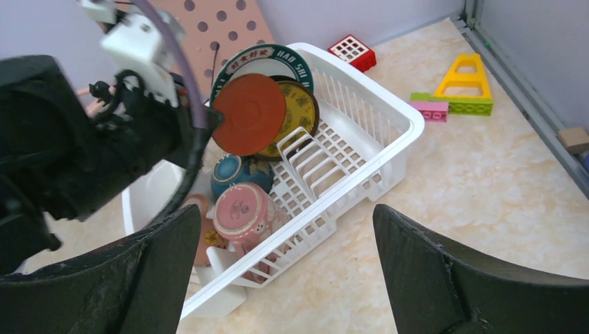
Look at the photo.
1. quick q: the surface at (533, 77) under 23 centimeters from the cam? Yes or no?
No.
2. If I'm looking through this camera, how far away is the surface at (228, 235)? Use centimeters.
40.5
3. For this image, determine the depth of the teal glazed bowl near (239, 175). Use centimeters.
52.2
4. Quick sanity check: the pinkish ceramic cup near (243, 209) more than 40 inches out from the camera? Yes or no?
No.
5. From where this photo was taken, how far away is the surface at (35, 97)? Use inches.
7.4
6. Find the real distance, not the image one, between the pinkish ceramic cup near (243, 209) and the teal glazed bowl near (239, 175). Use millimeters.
113
